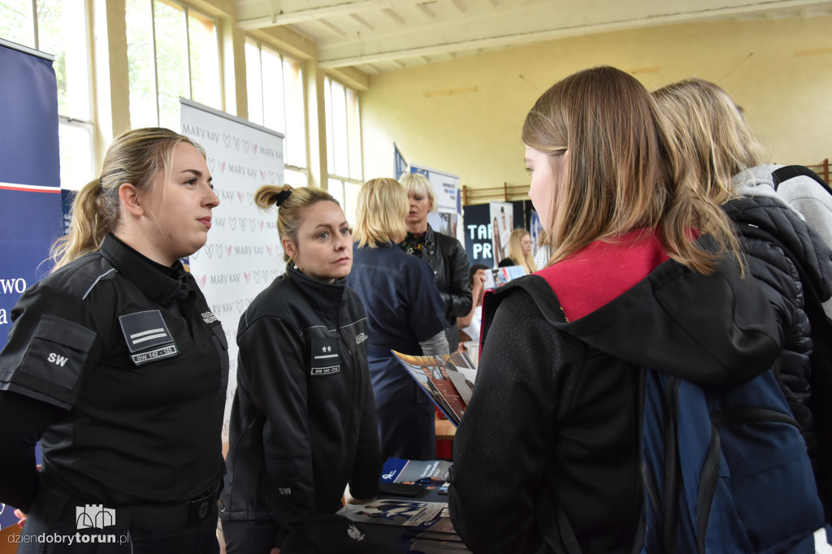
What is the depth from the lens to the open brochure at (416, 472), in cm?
184.8
